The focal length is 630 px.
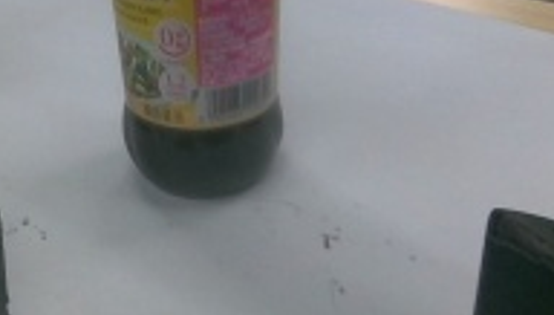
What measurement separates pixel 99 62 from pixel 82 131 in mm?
78

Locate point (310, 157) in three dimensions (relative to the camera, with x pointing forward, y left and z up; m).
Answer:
(0.283, -0.014, 0.000)

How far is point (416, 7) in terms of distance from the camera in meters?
0.426

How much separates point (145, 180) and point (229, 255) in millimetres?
60

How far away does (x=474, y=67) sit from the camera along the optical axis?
1.174 feet

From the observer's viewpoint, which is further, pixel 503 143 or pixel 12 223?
pixel 503 143

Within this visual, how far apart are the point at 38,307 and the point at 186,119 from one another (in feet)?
0.277

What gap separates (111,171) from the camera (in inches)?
10.65

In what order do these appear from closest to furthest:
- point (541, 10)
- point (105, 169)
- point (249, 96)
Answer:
point (249, 96)
point (105, 169)
point (541, 10)

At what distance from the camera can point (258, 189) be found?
10.35 inches

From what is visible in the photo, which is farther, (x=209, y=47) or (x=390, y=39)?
(x=390, y=39)

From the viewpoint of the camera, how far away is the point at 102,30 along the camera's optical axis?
15.72 inches

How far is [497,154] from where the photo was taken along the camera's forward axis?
0.948ft

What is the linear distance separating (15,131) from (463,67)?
0.777 feet

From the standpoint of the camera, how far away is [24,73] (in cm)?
35.0

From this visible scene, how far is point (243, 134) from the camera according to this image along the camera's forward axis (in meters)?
0.239

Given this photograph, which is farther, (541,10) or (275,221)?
(541,10)

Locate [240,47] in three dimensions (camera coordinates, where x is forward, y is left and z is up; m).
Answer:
(0.219, 0.013, 0.037)

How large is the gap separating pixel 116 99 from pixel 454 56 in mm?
187

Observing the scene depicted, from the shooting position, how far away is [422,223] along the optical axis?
24.8 centimetres

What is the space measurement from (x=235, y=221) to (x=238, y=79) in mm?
56

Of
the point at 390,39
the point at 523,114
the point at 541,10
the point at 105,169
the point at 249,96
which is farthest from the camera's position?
the point at 541,10

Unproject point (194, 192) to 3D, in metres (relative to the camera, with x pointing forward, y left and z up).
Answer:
(0.247, 0.033, -0.014)
